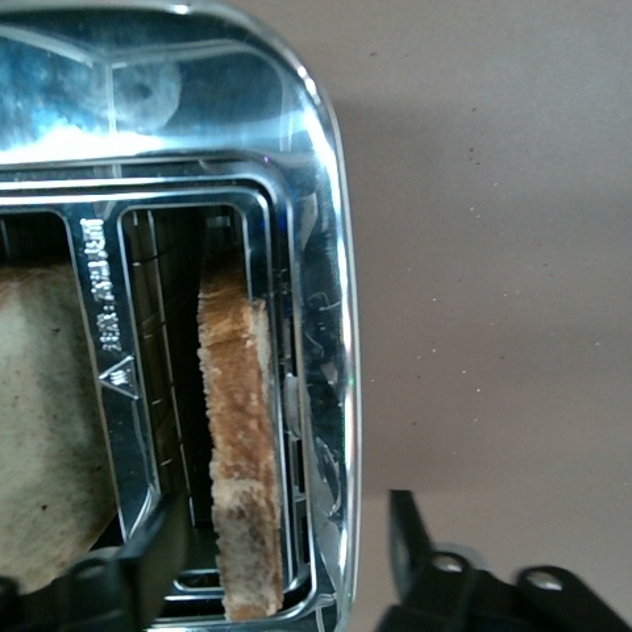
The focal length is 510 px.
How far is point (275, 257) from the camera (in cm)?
15.1
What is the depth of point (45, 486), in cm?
16.4
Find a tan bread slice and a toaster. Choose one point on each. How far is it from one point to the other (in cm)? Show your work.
Tan bread slice: at (231, 323), depth ≈ 13.6 cm
Toaster: at (128, 138), depth ≈ 13.7 cm
Difference across the image ≈ 5.7 cm
Depth difference = 13.7 - 13.6 = 0.1 cm
Straight-line distance = sqrt(difference across the image^2 + depth difference^2) = sqrt(5.7^2 + 0.1^2) = 5.7 cm
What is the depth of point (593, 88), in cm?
30.8
